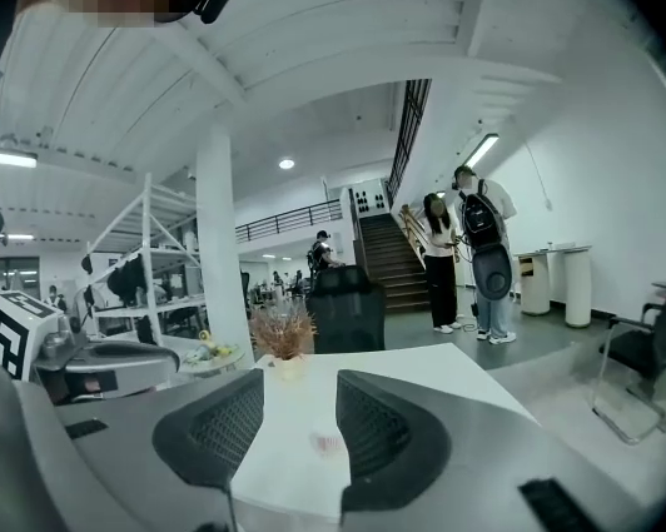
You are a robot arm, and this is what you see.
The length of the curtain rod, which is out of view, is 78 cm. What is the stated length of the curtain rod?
78 cm
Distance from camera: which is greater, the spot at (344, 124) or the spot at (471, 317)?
The spot at (344, 124).
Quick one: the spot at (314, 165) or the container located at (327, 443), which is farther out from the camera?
The spot at (314, 165).
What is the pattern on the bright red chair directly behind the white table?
The chair behind the white table is black rather than bright red.
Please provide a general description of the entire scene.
The photo shows a spacious white interior with a staircase leading up to a railed upper level. A white table bearing a dried plant arrangement stands in front of the gripper, with a dark chair behind it. Two people stand together on the right, while others are visible farther back.
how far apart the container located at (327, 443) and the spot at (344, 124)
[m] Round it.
6.6 m.
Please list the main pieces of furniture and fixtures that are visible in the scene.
Tables, chairs, shelving, a staircase, railings, ceiling lights
